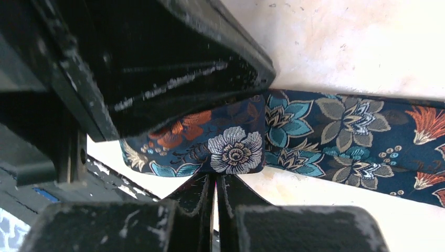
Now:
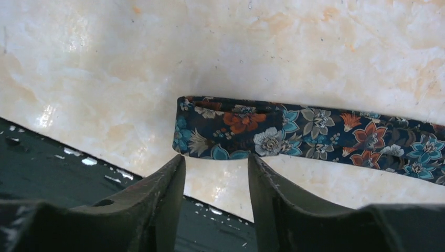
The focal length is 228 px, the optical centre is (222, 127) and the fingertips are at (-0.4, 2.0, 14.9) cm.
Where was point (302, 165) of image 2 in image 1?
[330, 190]
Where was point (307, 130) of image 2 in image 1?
[328, 136]
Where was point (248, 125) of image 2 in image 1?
[184, 133]
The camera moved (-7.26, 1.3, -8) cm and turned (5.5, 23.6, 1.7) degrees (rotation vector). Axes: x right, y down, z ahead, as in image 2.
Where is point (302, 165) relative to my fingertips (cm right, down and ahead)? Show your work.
Same point in image 1: (330, 190)
Lens distortion: small
Without the rotation = (330, 190) rotated by (-5.5, -23.6, -1.7) degrees = (232, 205)
Shift in x = 232 - 302 = -70 px
Pixels from centre = 232 - 222 = 10 px
Depth = (focal length · move right - pixels from centre · move ahead) / shift = (228 · (-7.26) - 10 · (-8)) / (-70) = (-1655.28 - (-80)) / (-70) = -1575.28 / (-70) = 22.5 cm
Right of the camera = (x - centre x) · depth / focal length = (302 - 222) · 22.5 / 228 = 7.9 cm
Down from the camera = (y - centre y) · depth / focal length = (165 - 127) · 22.5 / 228 = 3.8 cm
Offset = (right, down, depth) - fingertips = (7.9, 3.8, 22.5) - (-0.4, 2.0, 14.9) = (8.3, 1.8, 7.6) cm
Would the fingertips close on that exact spot? no
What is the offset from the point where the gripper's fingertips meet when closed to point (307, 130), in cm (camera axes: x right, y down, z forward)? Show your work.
Same point in image 1: (328, 136)
Lens distortion: small
Without the rotation = (328, 136) rotated by (-5.5, -23.6, -1.7) degrees = (228, 155)
Shift in x = 228 - 307 = -79 px
Pixels from centre = 228 - 222 = 6 px
Depth = (focal length · move right - pixels from centre · move ahead) / shift = (228 · (-7.26) - 6 · (-8)) / (-79) = (-1655.28 - (-48)) / (-79) = -1607.28 / (-79) = 20.3 cm
Right of the camera = (x - centre x) · depth / focal length = (307 - 222) · 20.3 / 228 = 7.6 cm
Down from the camera = (y - centre y) · depth / focal length = (130 - 127) · 20.3 / 228 = 0.3 cm
Offset = (right, down, depth) - fingertips = (7.6, 0.3, 20.3) - (-0.4, 2.0, 14.9) = (8.0, -1.7, 5.4) cm
Would the fingertips close on that exact spot? no
